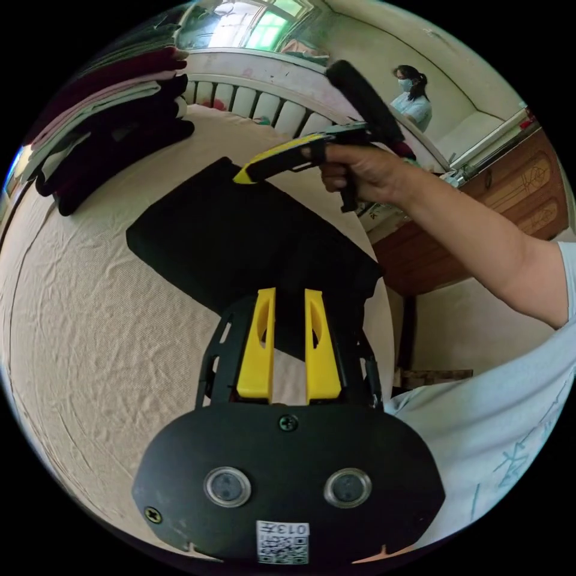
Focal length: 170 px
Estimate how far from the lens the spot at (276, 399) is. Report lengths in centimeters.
17.5cm.
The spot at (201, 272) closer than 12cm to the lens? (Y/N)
N.
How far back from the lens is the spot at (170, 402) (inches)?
5.2in.
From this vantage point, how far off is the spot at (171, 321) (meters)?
0.163m.
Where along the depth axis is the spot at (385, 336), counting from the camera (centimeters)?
30.0cm.
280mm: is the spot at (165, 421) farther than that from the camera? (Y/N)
N.
